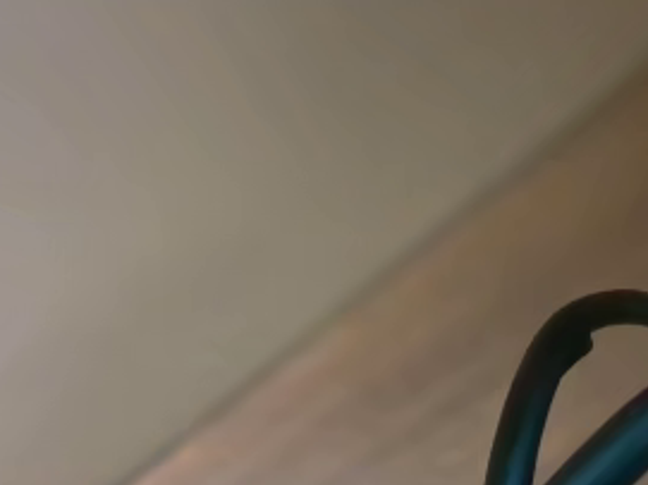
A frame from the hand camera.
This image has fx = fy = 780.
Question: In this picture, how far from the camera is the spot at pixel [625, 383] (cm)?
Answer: 43.6 centimeters or so.

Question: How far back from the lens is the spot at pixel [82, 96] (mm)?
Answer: About 412 millimeters.

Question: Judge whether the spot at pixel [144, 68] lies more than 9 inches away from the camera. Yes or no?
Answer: yes

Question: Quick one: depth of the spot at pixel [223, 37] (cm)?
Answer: About 41.5 centimeters.

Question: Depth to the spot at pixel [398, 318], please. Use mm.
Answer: Approximately 548 millimeters.

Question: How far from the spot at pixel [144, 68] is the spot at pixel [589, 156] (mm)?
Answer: That's roughly 292 millimeters.

